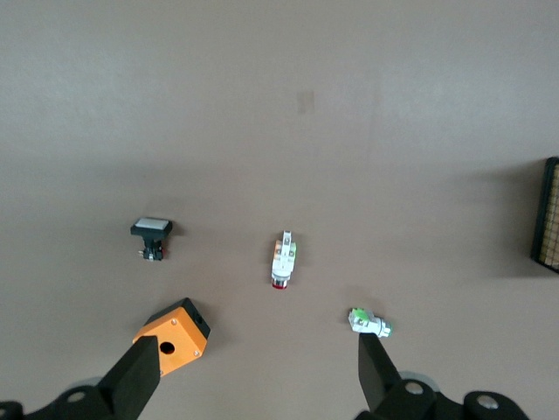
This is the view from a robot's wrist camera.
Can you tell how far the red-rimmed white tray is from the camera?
I can't see the red-rimmed white tray here.
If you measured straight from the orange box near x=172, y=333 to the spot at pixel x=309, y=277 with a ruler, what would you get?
21.5 cm.
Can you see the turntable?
Nope.
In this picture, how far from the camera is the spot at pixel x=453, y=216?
50.2 cm.
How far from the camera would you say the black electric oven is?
I can't answer that: there isn't a black electric oven in the photo.
